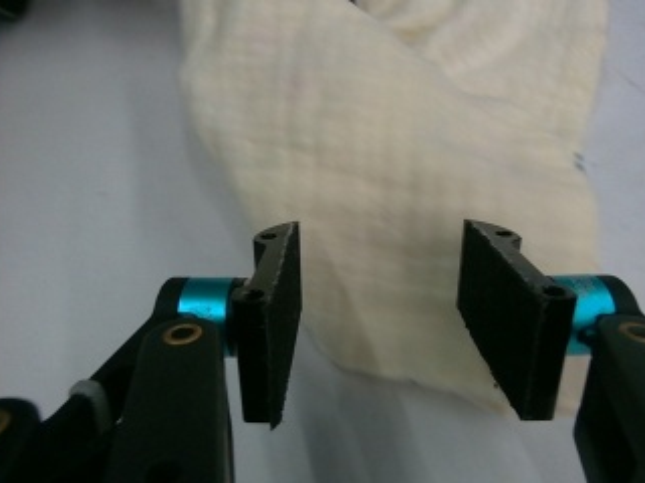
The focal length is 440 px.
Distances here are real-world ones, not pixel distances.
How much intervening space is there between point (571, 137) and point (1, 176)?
9.18 inches

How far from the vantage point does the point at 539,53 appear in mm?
192

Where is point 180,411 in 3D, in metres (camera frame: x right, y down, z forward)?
(-0.017, 0.021, 0.054)

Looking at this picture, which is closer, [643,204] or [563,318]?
[563,318]

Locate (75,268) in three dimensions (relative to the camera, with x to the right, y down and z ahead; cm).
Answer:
(-8.8, 1.0, 15.9)

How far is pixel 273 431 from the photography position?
122mm

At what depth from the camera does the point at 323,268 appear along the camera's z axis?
14.3cm

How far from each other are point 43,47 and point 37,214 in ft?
0.381

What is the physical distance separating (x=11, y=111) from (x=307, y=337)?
18.4 cm

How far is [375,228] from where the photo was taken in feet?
0.499

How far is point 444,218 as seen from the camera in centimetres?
14.8

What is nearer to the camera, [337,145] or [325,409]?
[325,409]

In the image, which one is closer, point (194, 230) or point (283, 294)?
point (283, 294)

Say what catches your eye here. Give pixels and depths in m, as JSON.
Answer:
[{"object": "cloth", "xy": [394, 172], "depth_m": 0.157}]

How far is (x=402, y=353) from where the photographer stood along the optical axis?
13.0cm

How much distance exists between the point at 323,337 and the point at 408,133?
0.264 feet

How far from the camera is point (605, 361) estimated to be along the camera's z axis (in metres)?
0.060

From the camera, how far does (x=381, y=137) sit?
16.2 cm
